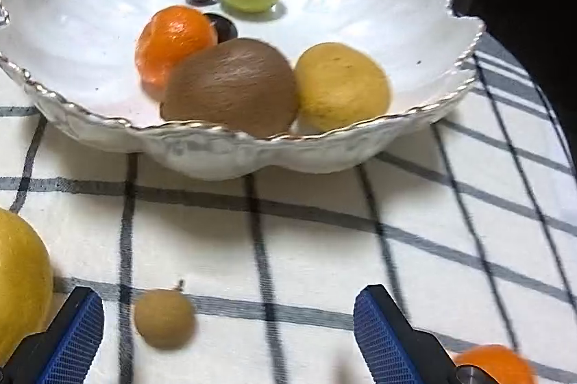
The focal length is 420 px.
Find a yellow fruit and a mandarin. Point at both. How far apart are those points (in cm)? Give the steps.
Yellow fruit: pixel (342, 85), depth ≈ 18.4 cm
Mandarin: pixel (174, 40), depth ≈ 20.9 cm
Offset in the image plane ≈ 8.4 cm
Depth offset = 20.9 - 18.4 = 2.5 cm
Total distance = sqrt(offset in the image plane^2 + depth offset^2) = sqrt(8.4^2 + 2.5^2) = 8.8 cm
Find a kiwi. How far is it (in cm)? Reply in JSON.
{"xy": [232, 88], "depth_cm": 17.5}
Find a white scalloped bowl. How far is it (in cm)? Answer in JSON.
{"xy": [85, 9], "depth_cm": 26.6}
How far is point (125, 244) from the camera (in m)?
0.18
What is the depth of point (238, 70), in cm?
17.7
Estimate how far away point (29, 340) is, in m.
0.09
